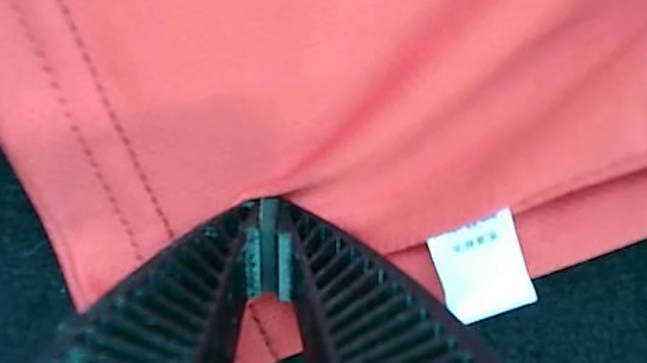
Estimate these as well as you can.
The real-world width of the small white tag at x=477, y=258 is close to 2 centimeters.
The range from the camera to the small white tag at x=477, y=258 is 14 centimeters.
